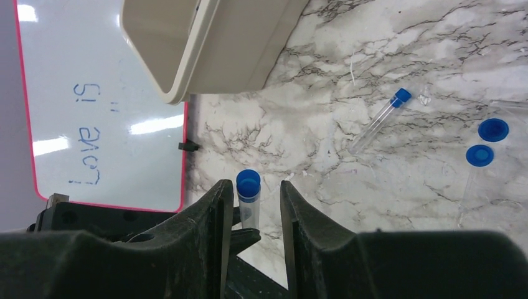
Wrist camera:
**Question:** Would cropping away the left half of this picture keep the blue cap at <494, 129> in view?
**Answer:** yes

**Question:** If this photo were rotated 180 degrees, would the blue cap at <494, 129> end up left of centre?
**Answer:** yes

